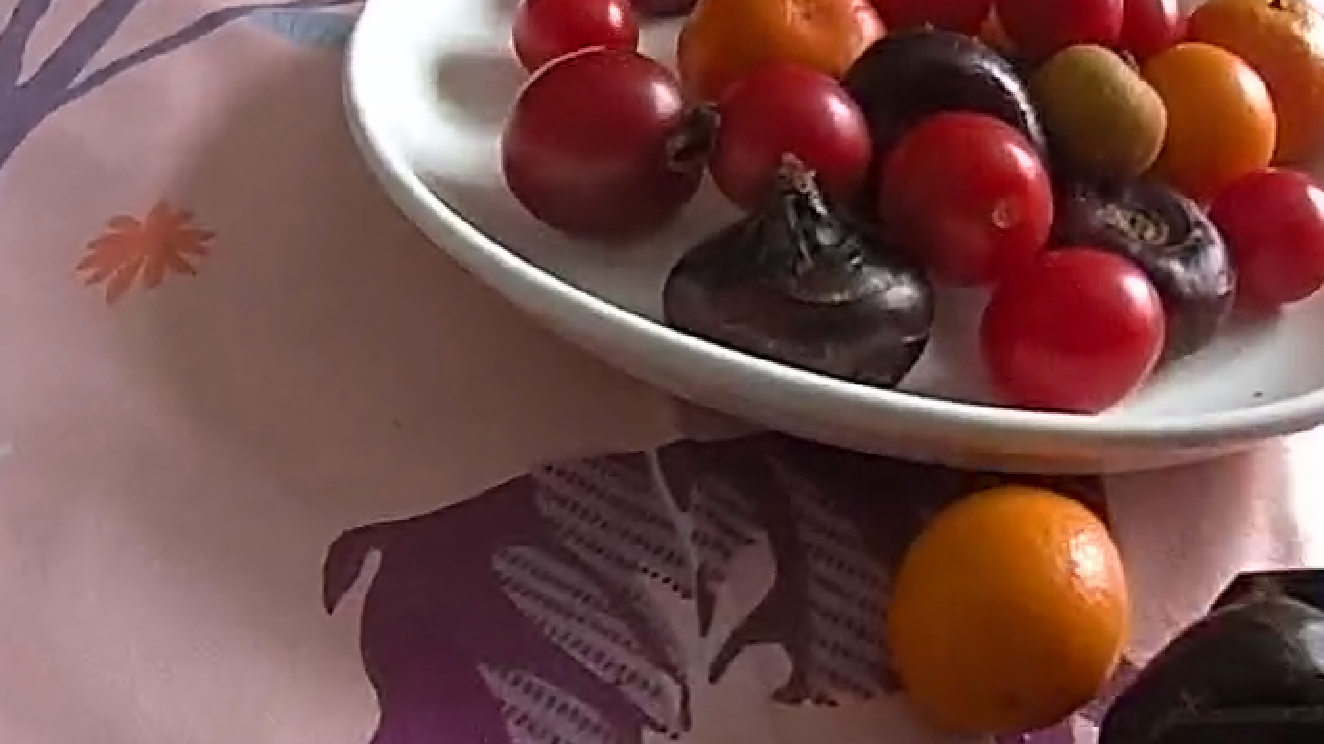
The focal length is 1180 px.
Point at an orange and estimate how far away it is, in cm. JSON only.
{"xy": [1010, 606], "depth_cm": 15.2}
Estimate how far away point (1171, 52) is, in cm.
22.2
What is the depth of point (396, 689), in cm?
18.0
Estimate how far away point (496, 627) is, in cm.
18.5
